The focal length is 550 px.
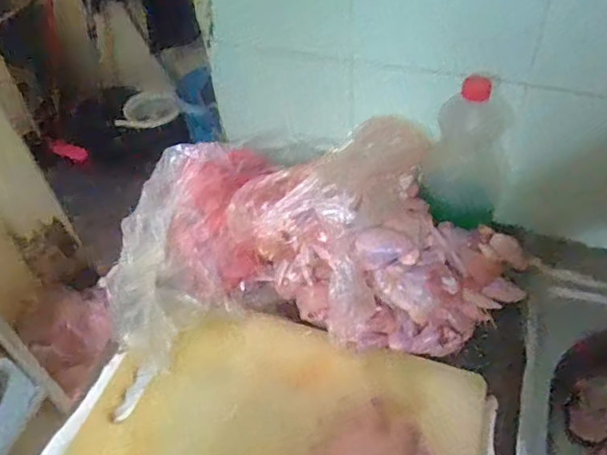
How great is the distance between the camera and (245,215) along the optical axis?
0.667 meters

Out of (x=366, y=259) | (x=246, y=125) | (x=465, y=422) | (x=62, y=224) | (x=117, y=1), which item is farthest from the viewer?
(x=117, y=1)

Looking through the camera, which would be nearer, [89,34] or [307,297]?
[307,297]

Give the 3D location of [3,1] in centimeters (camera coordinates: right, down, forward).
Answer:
(-97.7, -73.8, 179.4)

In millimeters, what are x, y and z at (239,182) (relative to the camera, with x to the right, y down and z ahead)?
(-85, -60, 733)

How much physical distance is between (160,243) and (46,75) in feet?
5.319

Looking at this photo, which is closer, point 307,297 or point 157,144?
point 307,297

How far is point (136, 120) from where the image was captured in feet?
7.005

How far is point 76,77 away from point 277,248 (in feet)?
5.546

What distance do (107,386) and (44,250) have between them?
3.376 feet

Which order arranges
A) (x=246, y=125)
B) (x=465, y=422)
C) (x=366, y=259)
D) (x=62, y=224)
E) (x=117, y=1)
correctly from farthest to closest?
(x=117, y=1) → (x=62, y=224) → (x=246, y=125) → (x=366, y=259) → (x=465, y=422)

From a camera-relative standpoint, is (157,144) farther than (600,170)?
Yes

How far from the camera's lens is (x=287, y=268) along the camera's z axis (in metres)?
0.687

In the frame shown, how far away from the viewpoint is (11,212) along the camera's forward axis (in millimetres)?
1418

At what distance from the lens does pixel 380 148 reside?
25.57 inches

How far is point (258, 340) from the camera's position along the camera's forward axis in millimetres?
635

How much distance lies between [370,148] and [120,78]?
1.668 m

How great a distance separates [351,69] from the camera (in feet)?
2.229

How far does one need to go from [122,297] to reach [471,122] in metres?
0.436

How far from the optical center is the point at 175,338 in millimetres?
633

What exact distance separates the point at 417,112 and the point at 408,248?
0.172 m

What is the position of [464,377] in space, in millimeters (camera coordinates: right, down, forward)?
(176, 164, 606)

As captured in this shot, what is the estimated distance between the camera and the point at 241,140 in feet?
2.535
